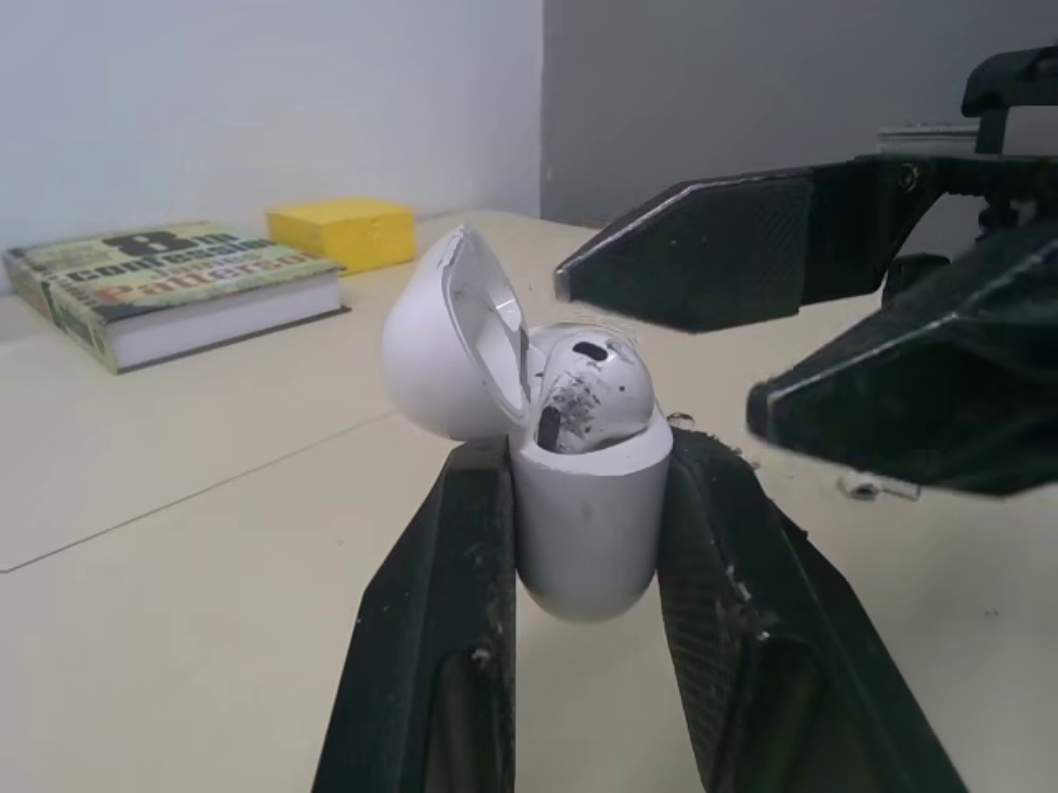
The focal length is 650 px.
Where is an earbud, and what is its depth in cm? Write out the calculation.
Position in the image: (597, 389)
Opposite edges: (541, 391), (652, 391)
Apparent size = 652 - 541 = 111 px
Physical size ~ 1.4 cm
Distance from the camera = focal length * physical size / apparent size = 650 * 1.4 / 111 = 8.2 cm
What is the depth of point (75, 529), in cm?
25.3
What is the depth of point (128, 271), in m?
0.453
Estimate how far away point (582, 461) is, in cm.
7.5
